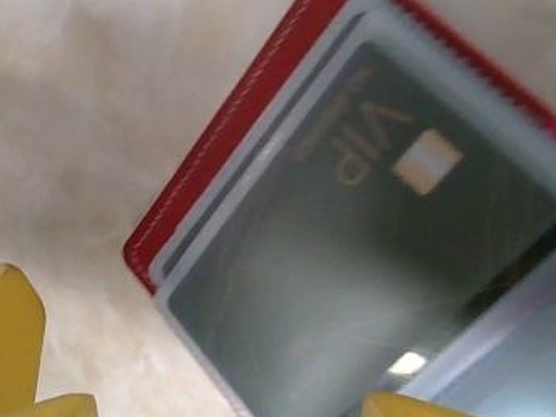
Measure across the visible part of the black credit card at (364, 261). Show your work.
Physical size: about 5.5 cm
Edges: (266, 163), (445, 342)
Size in pixels = sqrt((445 - 266)^2 + (342 - 163)^2) = 253 px
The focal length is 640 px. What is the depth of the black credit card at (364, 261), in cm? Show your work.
Depth = focal length * physical size / size in pixels = 640 * 5.5 / 253 = 13.9 cm
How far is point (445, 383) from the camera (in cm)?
12.7
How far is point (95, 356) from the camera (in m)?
0.204
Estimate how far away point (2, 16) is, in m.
0.221
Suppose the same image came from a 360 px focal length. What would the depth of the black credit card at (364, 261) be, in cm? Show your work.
Depth = focal length * physical size / size in pixels = 360 * 5.5 / 253 = 7.8 cm
